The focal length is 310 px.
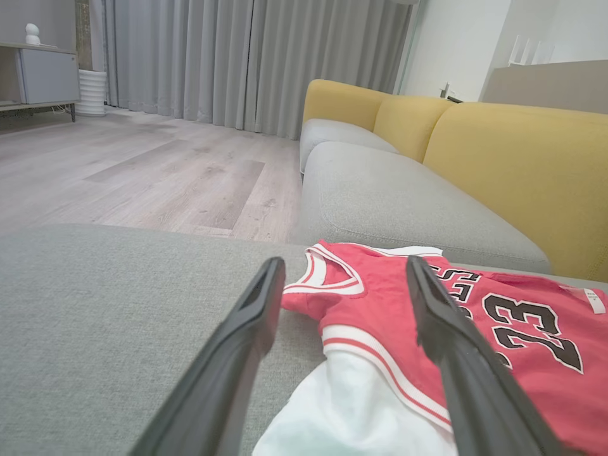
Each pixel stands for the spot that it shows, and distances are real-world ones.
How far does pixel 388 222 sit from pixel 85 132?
7.971 ft

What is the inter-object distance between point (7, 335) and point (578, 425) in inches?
15.79

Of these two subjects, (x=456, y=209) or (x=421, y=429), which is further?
(x=456, y=209)

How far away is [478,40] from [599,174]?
1561 millimetres

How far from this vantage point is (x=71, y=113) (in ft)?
8.194

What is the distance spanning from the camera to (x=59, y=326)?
235 mm

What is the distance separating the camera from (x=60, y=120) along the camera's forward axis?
2468 millimetres

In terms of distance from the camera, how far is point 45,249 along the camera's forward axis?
339 millimetres

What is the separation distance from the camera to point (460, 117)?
4.265ft

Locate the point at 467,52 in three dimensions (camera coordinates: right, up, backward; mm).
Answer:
(1025, 1113, -1860)

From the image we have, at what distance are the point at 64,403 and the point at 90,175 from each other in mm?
1659

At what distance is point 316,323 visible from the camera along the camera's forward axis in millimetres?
262

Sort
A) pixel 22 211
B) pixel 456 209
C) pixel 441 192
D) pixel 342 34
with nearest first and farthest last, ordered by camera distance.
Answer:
pixel 456 209
pixel 441 192
pixel 22 211
pixel 342 34

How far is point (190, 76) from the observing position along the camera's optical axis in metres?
3.360

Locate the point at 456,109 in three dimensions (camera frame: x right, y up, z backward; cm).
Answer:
(71.6, 56.2, -139.2)

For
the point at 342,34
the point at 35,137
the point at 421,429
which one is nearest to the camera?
the point at 421,429

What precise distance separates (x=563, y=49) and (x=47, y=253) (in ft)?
6.927

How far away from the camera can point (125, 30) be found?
319.6cm

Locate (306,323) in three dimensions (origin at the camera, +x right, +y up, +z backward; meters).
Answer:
(0.002, -0.081, -0.261)

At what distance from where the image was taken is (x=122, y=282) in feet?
0.961

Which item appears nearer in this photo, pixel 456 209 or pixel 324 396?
pixel 324 396

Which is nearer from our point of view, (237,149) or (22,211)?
(22,211)

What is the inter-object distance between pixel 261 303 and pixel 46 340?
22.2cm
